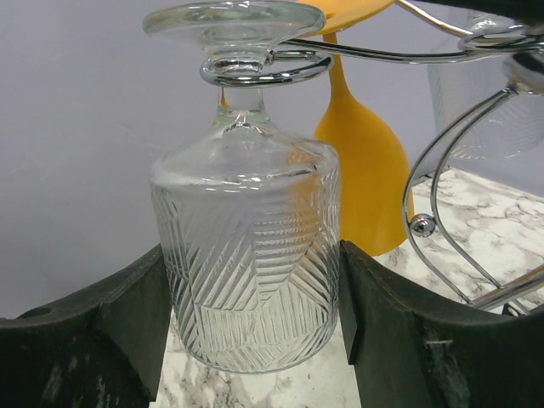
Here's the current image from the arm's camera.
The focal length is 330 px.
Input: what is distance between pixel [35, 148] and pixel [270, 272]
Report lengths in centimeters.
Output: 42.7 cm.
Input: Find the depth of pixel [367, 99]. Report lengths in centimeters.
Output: 57.7 cm.
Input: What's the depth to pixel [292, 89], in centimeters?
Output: 51.1 cm.
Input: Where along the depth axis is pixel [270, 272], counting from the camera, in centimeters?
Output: 10.4 cm.
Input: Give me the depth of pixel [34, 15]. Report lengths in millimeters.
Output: 353 mm.
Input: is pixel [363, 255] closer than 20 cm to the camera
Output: Yes.
